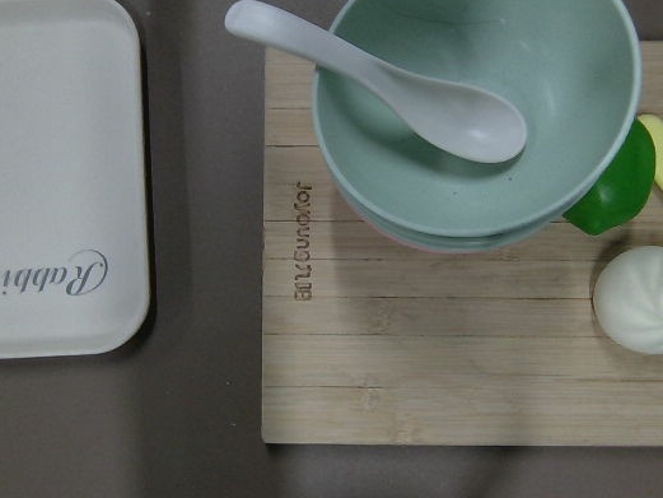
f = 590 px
> Could you estimate how far the wooden board at (451, 369) is from the camera? Measure in inches. Leave out the unit.
13.7
> camera to the spot at pixel (169, 124) distance pls
Measure in inches. Leave out the unit.
14.7
> What's the z-distance of the spot at pixel (359, 131) from the camera? Measure in inches. Leave out the unit.
11.5
> What distance separates the spot at pixel (20, 280) from the camera? Measure in inches. Leave out the unit.
14.7
> how far away is the spot at pixel (458, 478) from the camera in this shot
Measure in inches. Leave out the unit.
13.9
> What distance separates the spot at pixel (182, 460) from the camera? Measure in inches. Leave out the unit.
14.3
> Please tell me the depth of the spot at pixel (531, 131) as seen from the camera. Measure in inches. Leave out the unit.
11.3
